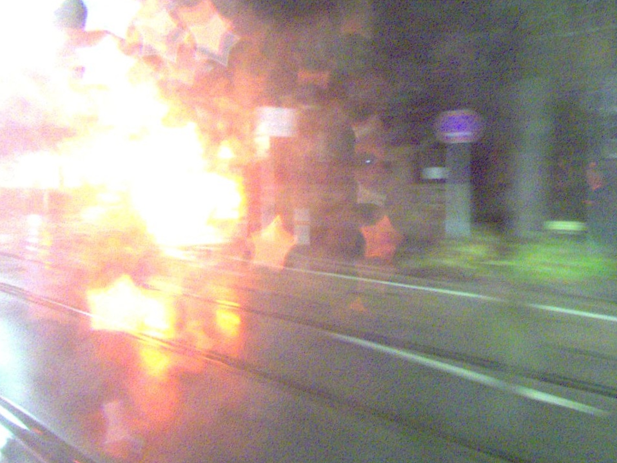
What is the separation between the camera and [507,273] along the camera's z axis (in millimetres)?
10212

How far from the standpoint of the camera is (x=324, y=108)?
2931 cm

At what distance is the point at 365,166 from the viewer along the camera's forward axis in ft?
73.6

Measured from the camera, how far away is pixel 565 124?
13.2m

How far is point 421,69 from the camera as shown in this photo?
15.1m

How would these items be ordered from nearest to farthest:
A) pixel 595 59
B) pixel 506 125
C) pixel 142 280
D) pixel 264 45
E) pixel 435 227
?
1. pixel 142 280
2. pixel 506 125
3. pixel 435 227
4. pixel 595 59
5. pixel 264 45

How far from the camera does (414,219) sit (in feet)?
57.3

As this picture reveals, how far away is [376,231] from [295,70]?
37.7 ft

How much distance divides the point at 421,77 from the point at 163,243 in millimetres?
7051

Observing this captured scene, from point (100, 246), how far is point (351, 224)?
7.34 metres

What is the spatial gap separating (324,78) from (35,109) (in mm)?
31754

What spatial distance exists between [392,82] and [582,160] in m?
6.41

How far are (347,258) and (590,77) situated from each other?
10605 mm

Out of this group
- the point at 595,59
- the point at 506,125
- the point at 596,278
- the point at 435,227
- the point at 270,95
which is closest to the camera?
the point at 596,278

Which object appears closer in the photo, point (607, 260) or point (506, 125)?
point (607, 260)

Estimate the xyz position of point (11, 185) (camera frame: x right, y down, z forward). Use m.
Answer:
(-35.76, -5.76, 84.62)

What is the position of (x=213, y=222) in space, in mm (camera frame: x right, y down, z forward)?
(-1823, -185, 13130)

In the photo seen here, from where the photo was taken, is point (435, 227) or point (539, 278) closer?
point (539, 278)

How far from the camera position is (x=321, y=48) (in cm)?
2962

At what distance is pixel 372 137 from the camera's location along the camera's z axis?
16.2m

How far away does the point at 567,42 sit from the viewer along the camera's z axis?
19739mm

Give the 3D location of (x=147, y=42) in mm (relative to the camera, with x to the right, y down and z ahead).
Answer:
(-8864, -10259, 36630)

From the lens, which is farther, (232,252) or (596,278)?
(232,252)
